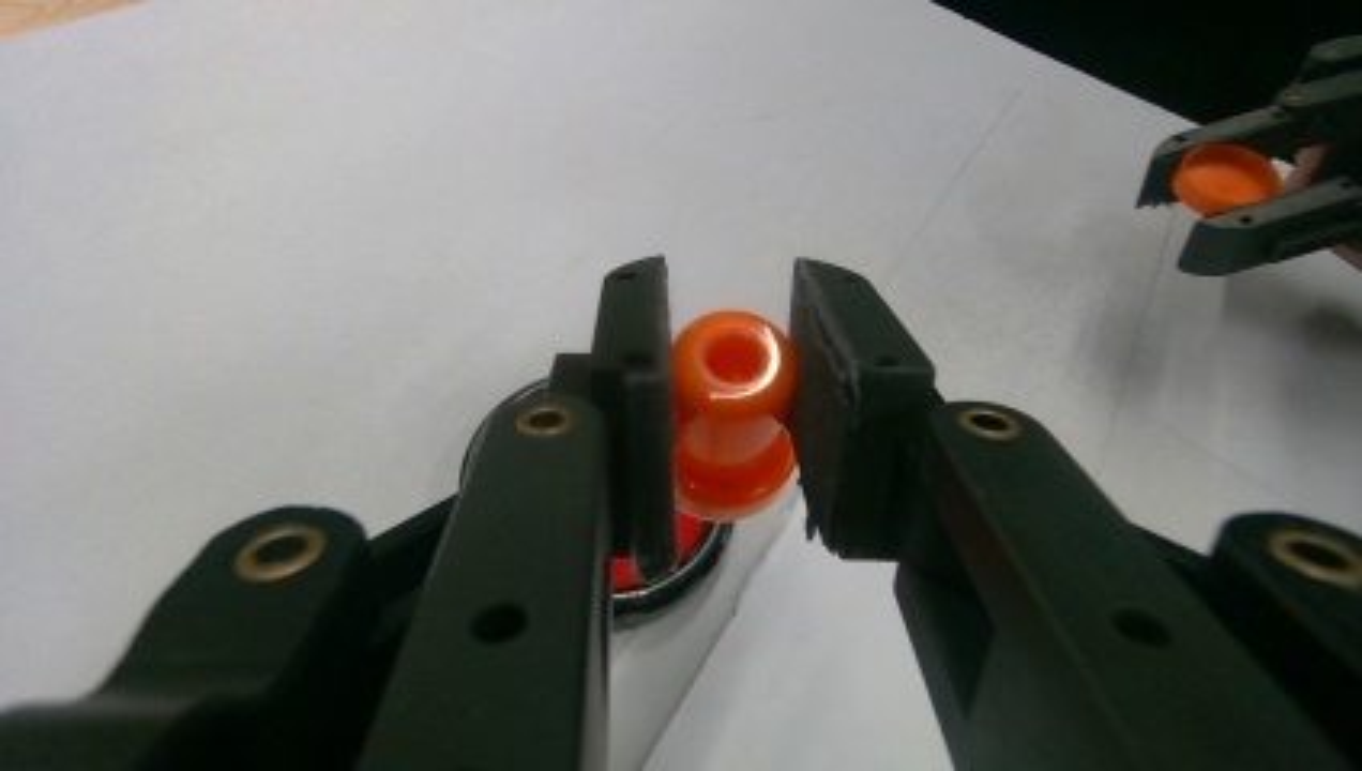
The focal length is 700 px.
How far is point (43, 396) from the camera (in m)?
0.17
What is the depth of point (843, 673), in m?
0.17
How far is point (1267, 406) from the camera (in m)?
0.26
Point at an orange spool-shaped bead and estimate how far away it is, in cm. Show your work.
Pixel: (730, 351)
Endpoints: (734, 313), (734, 518)
Size in the image = 518 - 313 = 205 px
True size: about 3.2 cm
Depth = focal length * true size / size in the image = 700 * 3.2 / 205 = 10.9 cm
